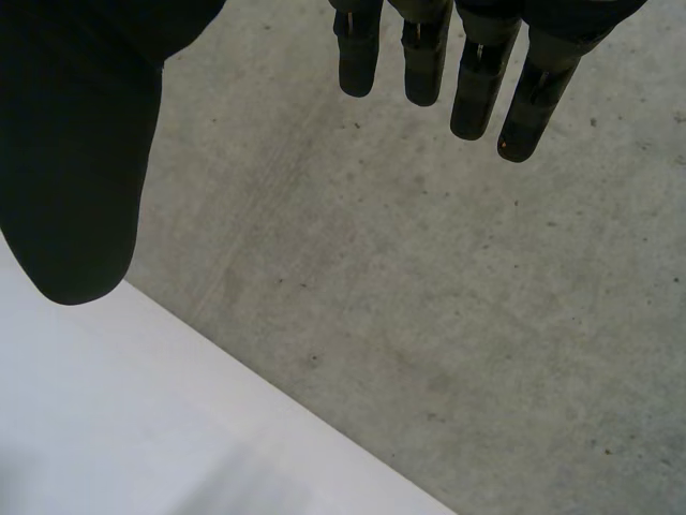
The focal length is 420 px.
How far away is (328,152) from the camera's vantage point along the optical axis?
661 mm

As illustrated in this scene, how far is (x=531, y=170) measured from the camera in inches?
23.85

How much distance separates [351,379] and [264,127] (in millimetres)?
425

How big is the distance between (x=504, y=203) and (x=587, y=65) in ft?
0.718

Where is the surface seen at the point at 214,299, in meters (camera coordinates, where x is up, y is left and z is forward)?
(-0.076, 0.208, 0.706)

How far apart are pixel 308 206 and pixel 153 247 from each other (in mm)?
281

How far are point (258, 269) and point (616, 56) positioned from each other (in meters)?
0.605

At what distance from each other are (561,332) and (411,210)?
0.279 m

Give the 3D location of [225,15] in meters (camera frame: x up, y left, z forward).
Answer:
(0.387, 0.184, 0.680)

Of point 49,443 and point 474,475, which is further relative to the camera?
point 474,475

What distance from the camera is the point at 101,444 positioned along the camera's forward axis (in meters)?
0.397

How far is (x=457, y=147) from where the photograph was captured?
624 mm

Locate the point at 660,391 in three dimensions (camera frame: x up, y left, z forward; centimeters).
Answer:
(-19.2, -45.1, 58.6)

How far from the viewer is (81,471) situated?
362mm

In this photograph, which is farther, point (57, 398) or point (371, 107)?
point (371, 107)

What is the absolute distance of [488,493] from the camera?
0.637 meters

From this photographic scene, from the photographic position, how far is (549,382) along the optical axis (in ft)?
2.014

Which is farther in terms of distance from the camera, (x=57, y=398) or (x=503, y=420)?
(x=503, y=420)

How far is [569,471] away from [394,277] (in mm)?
382

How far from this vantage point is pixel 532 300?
614 millimetres

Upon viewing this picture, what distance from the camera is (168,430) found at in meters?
0.461
